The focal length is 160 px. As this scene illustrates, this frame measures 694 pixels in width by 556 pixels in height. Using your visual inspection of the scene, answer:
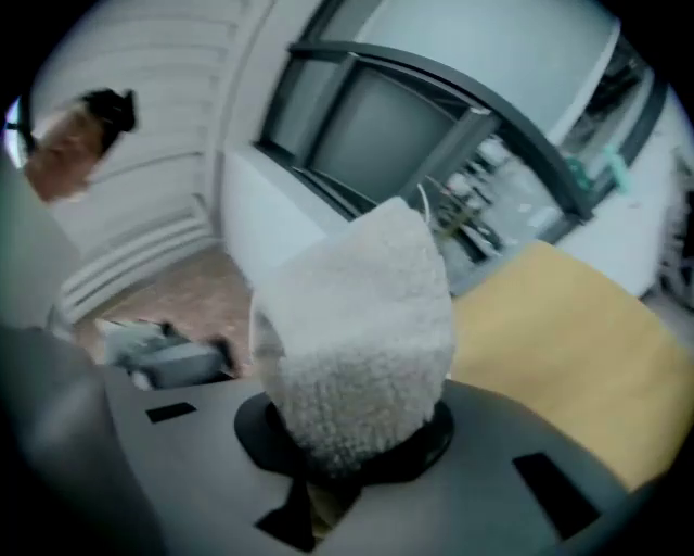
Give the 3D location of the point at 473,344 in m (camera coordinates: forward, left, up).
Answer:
(0.235, -0.219, -0.116)

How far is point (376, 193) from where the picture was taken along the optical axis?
1.04 meters

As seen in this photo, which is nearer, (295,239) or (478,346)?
(478,346)

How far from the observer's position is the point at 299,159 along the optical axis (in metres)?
0.97

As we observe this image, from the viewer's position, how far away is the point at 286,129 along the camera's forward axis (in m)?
1.06

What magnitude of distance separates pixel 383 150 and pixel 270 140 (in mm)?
1098

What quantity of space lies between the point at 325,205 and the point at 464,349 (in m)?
0.98

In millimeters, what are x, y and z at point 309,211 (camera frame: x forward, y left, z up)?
(866, 217, 376)

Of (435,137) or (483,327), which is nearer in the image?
(483,327)

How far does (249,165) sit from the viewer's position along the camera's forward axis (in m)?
0.88

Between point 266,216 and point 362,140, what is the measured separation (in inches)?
32.24

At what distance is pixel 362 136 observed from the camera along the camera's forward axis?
875mm

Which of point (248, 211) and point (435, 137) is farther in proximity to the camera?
point (248, 211)

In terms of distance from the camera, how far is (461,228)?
1.39 meters

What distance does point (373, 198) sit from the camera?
3.497ft

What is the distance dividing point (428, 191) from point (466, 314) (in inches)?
25.52

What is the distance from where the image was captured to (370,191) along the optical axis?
3.459ft

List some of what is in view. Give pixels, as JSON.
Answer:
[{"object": "cloth", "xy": [358, 327]}, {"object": "tabletop", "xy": [564, 338]}]
